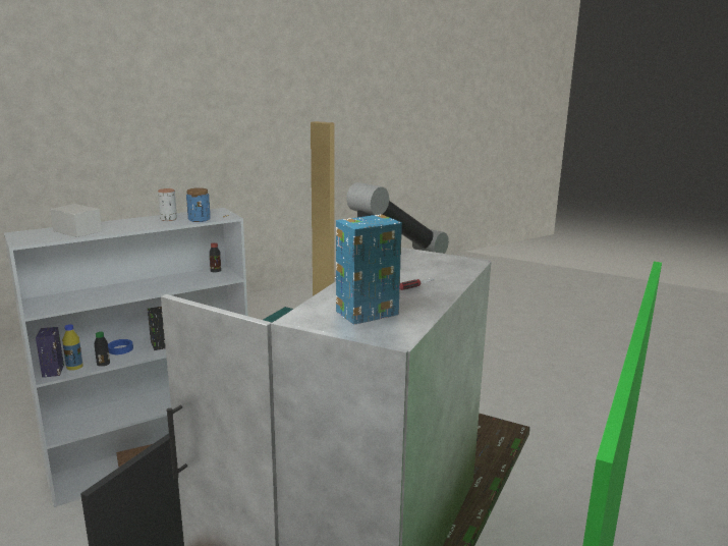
> the spot at 488,514 further than 3.8 m from cam
A: Yes
B: No
B
> What distance is there between the spot at 155,328 and the box at pixel 368,268?
A: 3.03 m
B: 8.83 m
C: 5.18 m
D: 1.78 m
D
> Quick one: depth of the box at pixel 368,268?
A: 1.07 m
B: 0.45 m
C: 1.67 m
D: 0.69 m
A
> how far away is the spot at 155,328 from the camera in this shot
A: 2.61 m
B: 4.06 m
A
